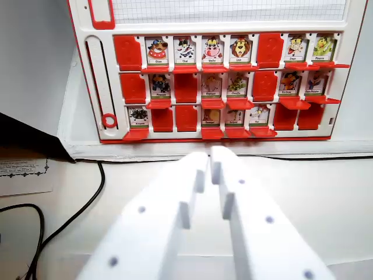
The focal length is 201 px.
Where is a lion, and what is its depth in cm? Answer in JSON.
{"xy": [239, 50], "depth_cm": 23.4}
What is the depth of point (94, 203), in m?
0.264
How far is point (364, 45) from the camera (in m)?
0.329
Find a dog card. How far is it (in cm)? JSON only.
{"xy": [157, 51], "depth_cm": 23.4}
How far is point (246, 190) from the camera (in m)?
0.069
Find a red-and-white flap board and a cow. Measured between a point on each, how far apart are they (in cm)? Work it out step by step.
Red-and-white flap board: pixel (111, 88), depth ≈ 24.3 cm
Cow: pixel (212, 50), depth ≈ 23.3 cm
Offset across the image ≈ 12.7 cm
Depth offset = 24.3 − 23.3 = 1.0 cm
Distance = √(offset across the image² + depth offset²) = √(12.7² + 1.0²) = 12.7 cm
